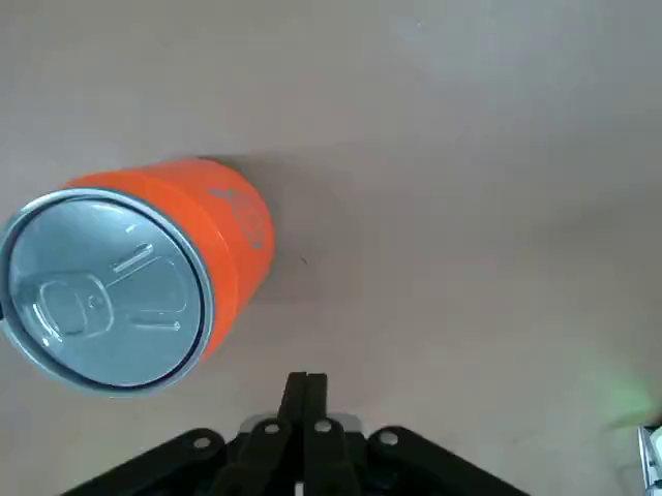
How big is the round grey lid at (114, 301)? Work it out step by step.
Actual span: about 14.5 cm
Edges: (32, 219), (177, 364)
Span in the image = sqrt((177 - 32)^2 + (364 - 219)^2) = 205 px
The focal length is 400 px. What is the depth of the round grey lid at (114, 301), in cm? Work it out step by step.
Distance = focal length * actual span / span in the image = 400 * 14.5 / 205 = 28.3 cm
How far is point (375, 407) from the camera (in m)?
0.548
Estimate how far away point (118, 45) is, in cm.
43.4
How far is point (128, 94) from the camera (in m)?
0.447
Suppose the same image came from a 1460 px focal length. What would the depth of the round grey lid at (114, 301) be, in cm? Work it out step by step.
Distance = focal length * actual span / span in the image = 1460 * 14.5 / 205 = 103.3 cm
